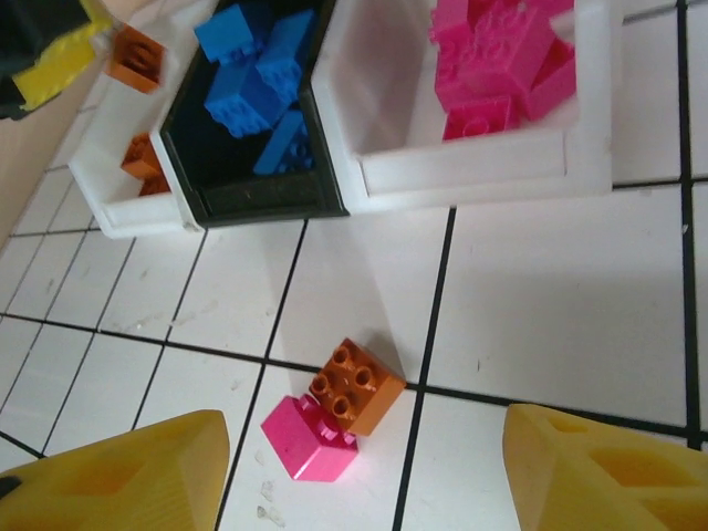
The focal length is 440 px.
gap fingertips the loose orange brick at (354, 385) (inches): 4.2
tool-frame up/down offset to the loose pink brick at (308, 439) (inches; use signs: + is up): -2.9
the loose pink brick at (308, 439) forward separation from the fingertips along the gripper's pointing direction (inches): 2.6
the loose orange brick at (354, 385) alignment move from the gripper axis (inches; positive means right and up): [-0.1, -2.4]
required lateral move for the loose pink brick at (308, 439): left
